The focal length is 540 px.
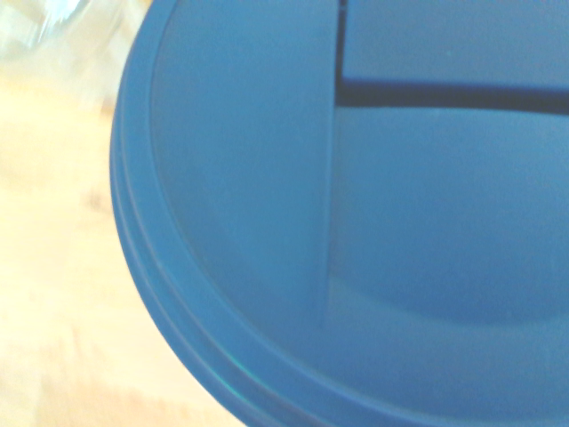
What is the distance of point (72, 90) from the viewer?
34.1 cm

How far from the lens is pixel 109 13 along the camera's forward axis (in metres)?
0.341

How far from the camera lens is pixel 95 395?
34.0cm

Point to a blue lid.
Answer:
(356, 223)

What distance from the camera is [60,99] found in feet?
1.116

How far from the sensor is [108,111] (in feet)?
1.124

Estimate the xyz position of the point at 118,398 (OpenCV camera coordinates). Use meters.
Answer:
(-0.103, 0.115, 0.339)

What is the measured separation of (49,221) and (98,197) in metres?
0.033

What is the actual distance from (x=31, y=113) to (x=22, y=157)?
0.028m

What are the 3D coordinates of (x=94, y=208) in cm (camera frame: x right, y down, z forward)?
(-11.9, -0.4, 34.2)

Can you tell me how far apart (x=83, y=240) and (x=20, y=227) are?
0.039 metres

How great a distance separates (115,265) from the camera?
341mm

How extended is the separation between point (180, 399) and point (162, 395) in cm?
1.1

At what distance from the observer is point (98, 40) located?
1.119 feet

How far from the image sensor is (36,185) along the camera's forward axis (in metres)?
0.339
